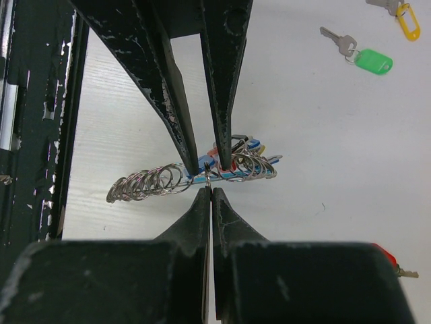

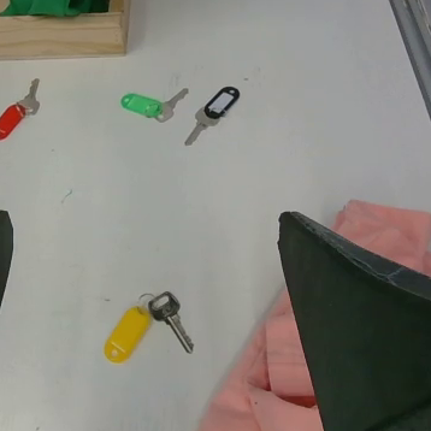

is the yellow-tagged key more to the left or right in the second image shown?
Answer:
Left
